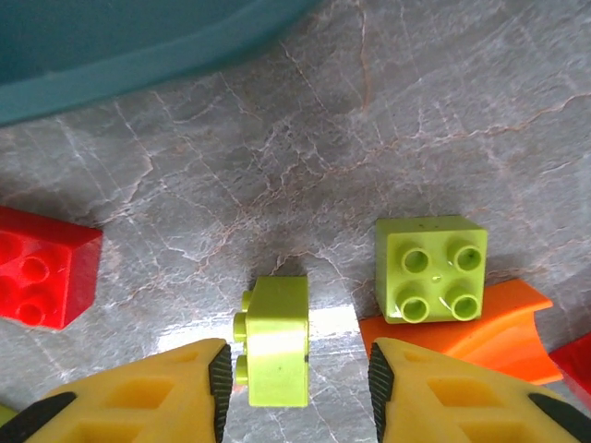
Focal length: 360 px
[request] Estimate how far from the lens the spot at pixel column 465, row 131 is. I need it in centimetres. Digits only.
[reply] 12.3
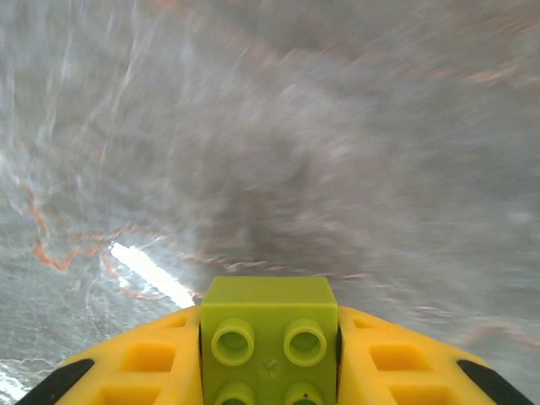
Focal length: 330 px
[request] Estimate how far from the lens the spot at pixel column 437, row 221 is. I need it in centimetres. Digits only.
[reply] 12.1
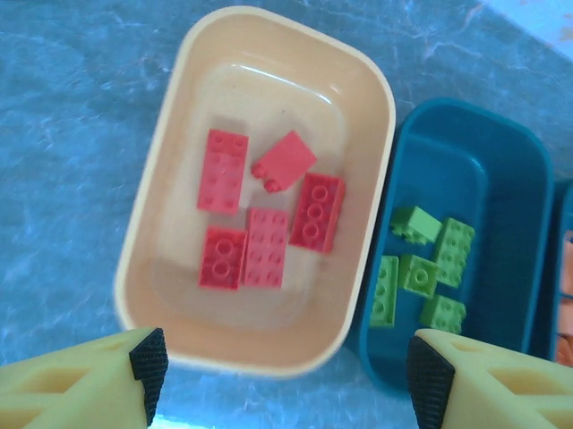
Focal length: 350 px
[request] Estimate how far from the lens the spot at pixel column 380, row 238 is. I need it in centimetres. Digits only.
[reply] 26.3
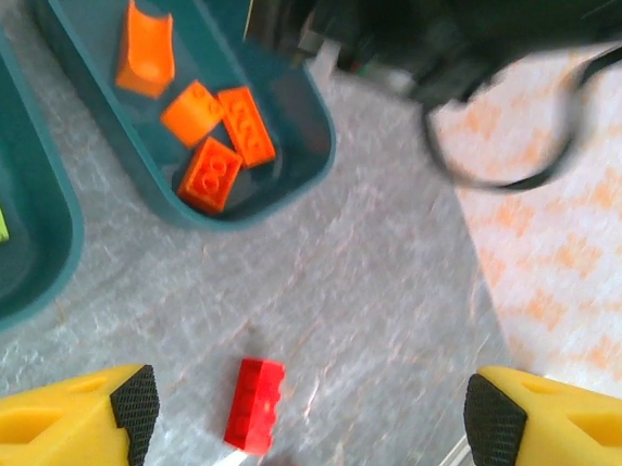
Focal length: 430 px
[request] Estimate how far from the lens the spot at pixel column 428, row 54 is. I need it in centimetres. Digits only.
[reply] 16.5
